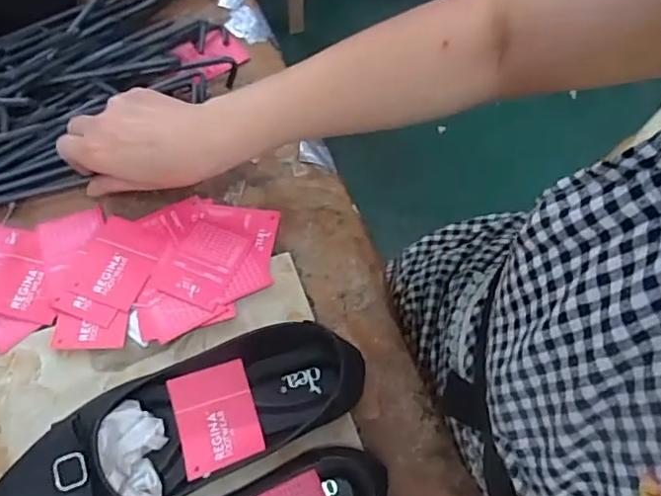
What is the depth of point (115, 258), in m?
0.46
